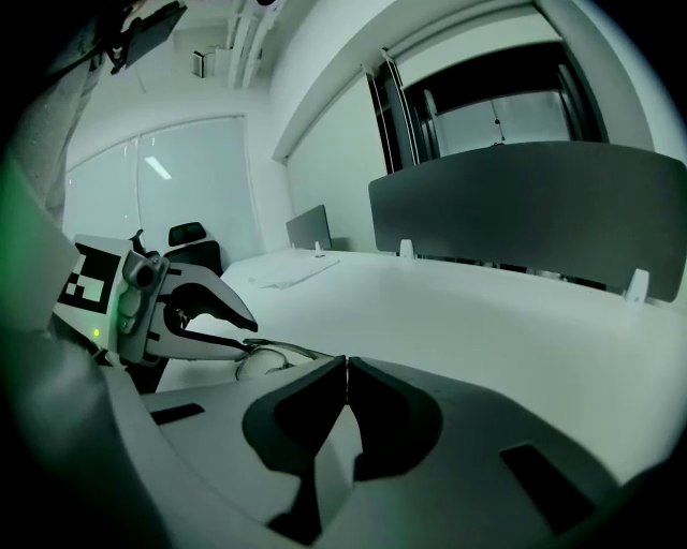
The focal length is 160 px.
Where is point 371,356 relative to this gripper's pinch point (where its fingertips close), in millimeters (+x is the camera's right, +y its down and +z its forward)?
(33, 29, 48)

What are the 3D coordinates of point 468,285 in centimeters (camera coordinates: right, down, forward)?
(22.3, 1.8, 25.4)

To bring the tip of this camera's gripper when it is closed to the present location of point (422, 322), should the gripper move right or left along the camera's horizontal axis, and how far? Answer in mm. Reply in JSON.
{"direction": "right", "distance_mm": 104}

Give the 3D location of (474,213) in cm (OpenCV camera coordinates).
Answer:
(27.7, -13.4, 28.2)

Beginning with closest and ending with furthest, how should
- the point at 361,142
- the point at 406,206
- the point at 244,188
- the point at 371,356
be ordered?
the point at 371,356 < the point at 406,206 < the point at 361,142 < the point at 244,188

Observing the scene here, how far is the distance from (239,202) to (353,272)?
5.427 ft

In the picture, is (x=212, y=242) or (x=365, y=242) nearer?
(x=365, y=242)

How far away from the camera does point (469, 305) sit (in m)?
0.20

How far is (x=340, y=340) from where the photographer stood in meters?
0.19

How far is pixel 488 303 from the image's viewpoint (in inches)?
7.49

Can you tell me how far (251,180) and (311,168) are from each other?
29.83 inches

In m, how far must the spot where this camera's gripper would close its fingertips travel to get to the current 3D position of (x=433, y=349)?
0.11

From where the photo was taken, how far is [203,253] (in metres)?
1.19

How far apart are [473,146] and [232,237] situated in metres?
2.04

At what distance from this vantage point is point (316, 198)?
4.090 feet

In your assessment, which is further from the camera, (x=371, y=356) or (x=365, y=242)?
(x=365, y=242)

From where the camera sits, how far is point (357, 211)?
0.92m

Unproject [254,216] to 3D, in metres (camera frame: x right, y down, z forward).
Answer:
(-0.963, -0.631, 1.513)

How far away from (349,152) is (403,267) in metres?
0.81

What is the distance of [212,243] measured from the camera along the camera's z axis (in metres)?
1.26

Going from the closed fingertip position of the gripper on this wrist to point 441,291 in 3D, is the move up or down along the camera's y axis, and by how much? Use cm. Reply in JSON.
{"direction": "up", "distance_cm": 2.7}

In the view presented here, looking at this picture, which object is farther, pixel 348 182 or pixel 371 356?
pixel 348 182

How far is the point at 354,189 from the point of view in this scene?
0.88 m

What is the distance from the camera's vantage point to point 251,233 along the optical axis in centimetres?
153.1

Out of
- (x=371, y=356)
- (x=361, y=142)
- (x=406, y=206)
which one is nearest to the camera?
(x=371, y=356)

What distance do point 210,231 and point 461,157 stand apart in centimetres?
190.6

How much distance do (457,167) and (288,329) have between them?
0.46 meters
